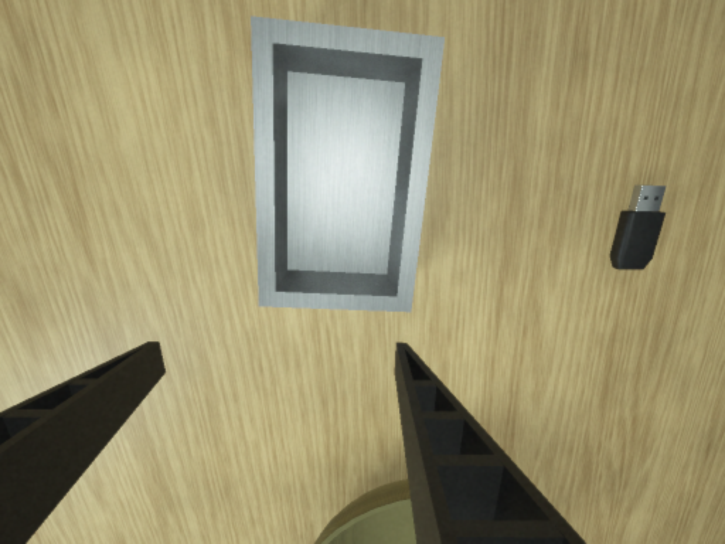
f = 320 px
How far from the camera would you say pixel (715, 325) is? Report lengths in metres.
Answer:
0.181 metres
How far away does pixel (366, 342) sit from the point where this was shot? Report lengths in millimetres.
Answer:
169 millimetres
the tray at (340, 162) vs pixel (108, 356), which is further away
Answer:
Pixel (108, 356)
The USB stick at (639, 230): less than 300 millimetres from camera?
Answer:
Yep
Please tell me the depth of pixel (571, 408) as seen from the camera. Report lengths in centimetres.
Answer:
19.2 centimetres
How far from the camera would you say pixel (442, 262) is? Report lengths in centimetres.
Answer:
15.9 centimetres
